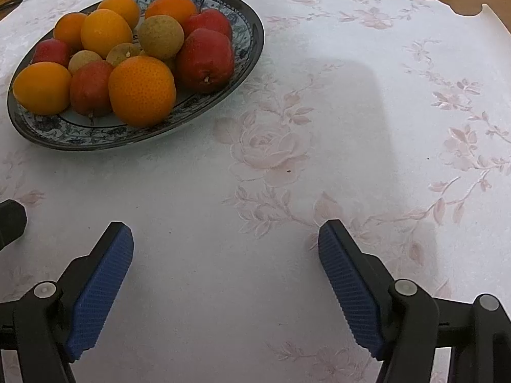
Of the orange at pixel (142, 85) and the blue patterned plate, nearest the camera position is the orange.
The estimated width of the orange at pixel (142, 85) is 3 cm.
The estimated depth of the white floral cloth from the camera is 15 cm.
